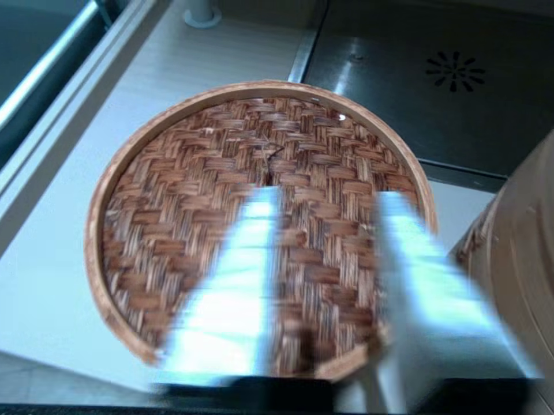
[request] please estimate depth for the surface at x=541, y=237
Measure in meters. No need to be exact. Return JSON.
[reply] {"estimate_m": 0.19}
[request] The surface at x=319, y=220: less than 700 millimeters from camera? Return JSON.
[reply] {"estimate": true}
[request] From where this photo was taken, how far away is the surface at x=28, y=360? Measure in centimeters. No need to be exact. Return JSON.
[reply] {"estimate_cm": 34}
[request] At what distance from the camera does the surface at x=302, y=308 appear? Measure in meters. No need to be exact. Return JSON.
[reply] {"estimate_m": 0.26}
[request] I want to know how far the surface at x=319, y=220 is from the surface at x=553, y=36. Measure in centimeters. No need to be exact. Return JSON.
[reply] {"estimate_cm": 49}
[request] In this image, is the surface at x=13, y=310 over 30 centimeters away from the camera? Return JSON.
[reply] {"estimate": true}
